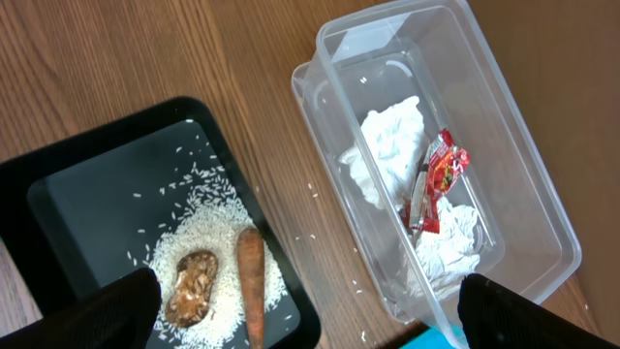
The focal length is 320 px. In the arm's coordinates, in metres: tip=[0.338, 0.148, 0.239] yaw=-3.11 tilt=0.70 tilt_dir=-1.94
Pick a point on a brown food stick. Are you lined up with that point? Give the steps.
Brown food stick: pixel (250, 251)
Where the gripper would land if lowered straight down: (236, 248)
Error right in the picture ≈ 0.012 m
Error up in the picture ≈ -0.002 m
Picture right, in the arm's axes = (cos(yaw), sin(yaw)) = (cos(-3.11), sin(-3.11)) = (-1.000, -0.032)
Picture up, in the arm's axes = (-sin(yaw), cos(yaw)) = (0.032, -1.000)
Move = error right × picture right + error up × picture up = 0.012 × (-1.000, -0.032) + (-0.002) × (0.032, -1.000) = (-0.012, 0.002) m
Target = tip + move = (0.338, 0.148) + (-0.012, 0.002) = (0.326, 0.150) m
Length of the move = √((-0.012)² + 0.002²) = 0.012 m
Lined up (within 0.02 m)? 0.012 < 0.02, so yes
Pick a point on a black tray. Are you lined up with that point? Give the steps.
Black tray: pixel (70, 261)
Where the gripper would land if lowered straight down: (236, 248)
Error right in the picture ≈ -0.143 m
Error up in the picture ≈ -0.012 m
Picture right, in the arm's axes = (cos(yaw), sin(yaw)) = (cos(-3.11), sin(-3.11)) = (-1.000, -0.032)
Picture up, in the arm's axes = (-sin(yaw), cos(yaw)) = (0.032, -1.000)
Move = error right × picture right + error up × picture up = -0.143 × (-1.000, -0.032) + (-0.012) × (0.032, -1.000) = (0.143, 0.017) m
Target = tip + move = (0.338, 0.148) + (0.143, 0.017) = (0.481, 0.165) m
Length of the move = √(0.143² + 0.017²) = 0.144 m
Lined up (within 0.02 m)? 0.144 ≥ 0.02, so no
